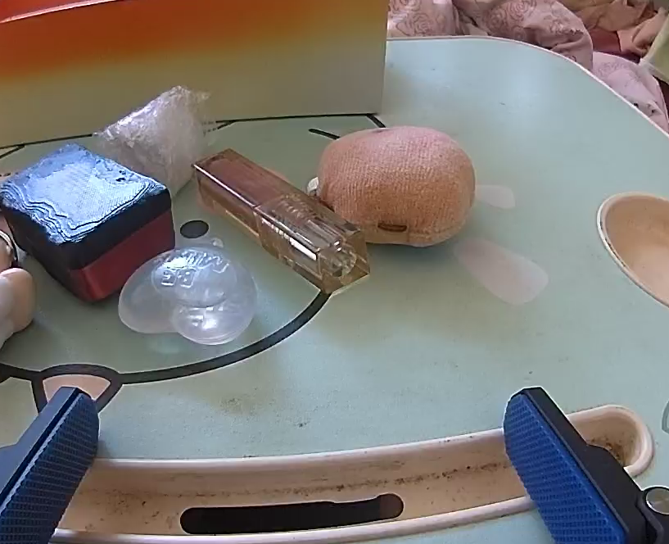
Looking through the camera, the spot at pixel 138,489 is about 10.7 cm away.
The vector from the spot at pixel 244,526 to the spot at pixel 540,62 has a length of 36.2 cm.
Of the spot at pixel 244,526 and the spot at pixel 331,35, the one nearer the lens is the spot at pixel 244,526.
In terms of distance to the camera, between the spot at pixel 604,116 and the spot at pixel 540,62 the larger belongs to the spot at pixel 540,62.
Between the spot at pixel 488,188 and the spot at pixel 571,151, the more distant from the lens is the spot at pixel 571,151.
